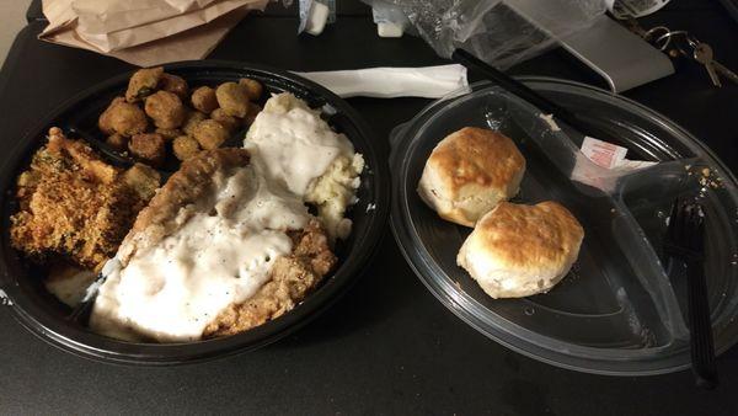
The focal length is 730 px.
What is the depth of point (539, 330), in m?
0.496
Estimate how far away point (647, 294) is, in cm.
51.8
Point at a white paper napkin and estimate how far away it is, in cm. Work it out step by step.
Position in the image: (392, 81)
Edge pixels: (295, 73), (468, 81)
Size in pixels = √((468 − 295)² + (81 − 73)²) = 173 px
Physical size ≈ 14.9 cm
Depth = focal length × physical size / size in pixels = 730 × 14.9 / 173 = 62.9 cm
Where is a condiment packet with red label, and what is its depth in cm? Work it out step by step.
Position in the image: (604, 160)
Edge pixels: (575, 164), (656, 163)
Size in pixels = √((656 − 575)² + (164 − 163)²) = 81 px
Physical size ≈ 6.4 cm
Depth = focal length × physical size / size in pixels = 730 × 6.4 / 81 = 57.7 cm
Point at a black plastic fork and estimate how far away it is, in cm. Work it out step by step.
Position in the image: (696, 284)
Edge pixels: (679, 198), (709, 388)
Size in pixels = √((709 − 679)² + (388 − 198)²) = 192 px
Physical size ≈ 13.6 cm
Depth = focal length × physical size / size in pixels = 730 × 13.6 / 192 = 51.7 cm
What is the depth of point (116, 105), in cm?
54.5
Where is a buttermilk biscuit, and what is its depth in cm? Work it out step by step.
Position in the image: (522, 249)
Edge pixels: (464, 267), (582, 229)
Size in pixels = √((582 − 464)² + (267 − 229)²) = 124 px
Physical size ≈ 8.5 cm
Depth = focal length × physical size / size in pixels = 730 × 8.5 / 124 = 50.0 cm
